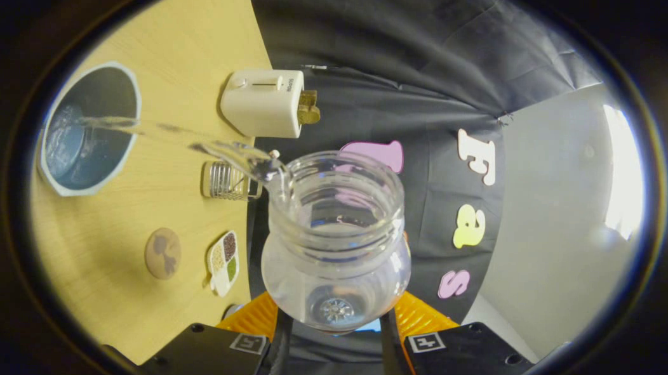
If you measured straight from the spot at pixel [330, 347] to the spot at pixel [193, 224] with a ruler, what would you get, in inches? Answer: 36.2 in
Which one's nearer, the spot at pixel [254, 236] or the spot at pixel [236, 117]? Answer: the spot at pixel [236, 117]
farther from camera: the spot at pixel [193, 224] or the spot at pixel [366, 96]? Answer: the spot at pixel [366, 96]
